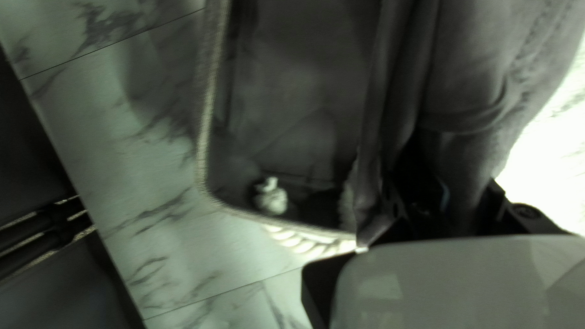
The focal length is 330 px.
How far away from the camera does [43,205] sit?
36.0cm

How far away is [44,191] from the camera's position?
366mm

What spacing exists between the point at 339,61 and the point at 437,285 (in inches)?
10.33

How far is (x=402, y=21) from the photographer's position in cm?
11.9

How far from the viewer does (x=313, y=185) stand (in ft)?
1.09

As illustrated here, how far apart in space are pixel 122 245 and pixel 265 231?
0.561ft

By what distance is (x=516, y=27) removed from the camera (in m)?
0.11

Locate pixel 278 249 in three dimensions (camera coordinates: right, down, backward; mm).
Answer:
(-19, 91, -391)

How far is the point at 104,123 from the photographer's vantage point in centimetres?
36.2

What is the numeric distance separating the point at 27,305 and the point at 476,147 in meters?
0.39

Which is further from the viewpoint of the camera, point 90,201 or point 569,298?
point 90,201

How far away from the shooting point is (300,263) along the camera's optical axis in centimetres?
39.4

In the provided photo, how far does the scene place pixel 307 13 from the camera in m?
0.28

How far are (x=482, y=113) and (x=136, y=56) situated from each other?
346 mm

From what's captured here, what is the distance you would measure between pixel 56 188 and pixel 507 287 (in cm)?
44.1

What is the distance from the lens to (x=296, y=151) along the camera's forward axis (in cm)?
32.7

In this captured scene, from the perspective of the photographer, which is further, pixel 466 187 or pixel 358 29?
pixel 358 29

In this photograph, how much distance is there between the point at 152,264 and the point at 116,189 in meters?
0.10

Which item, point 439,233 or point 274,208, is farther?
point 274,208

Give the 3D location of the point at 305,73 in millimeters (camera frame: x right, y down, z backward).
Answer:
(11, -91, -304)

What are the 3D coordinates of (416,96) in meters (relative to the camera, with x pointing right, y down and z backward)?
(0.047, -0.029, -0.126)

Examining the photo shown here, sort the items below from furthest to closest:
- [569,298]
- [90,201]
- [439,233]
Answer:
[90,201], [439,233], [569,298]

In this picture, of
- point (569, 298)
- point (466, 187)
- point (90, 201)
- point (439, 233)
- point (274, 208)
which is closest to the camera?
point (569, 298)
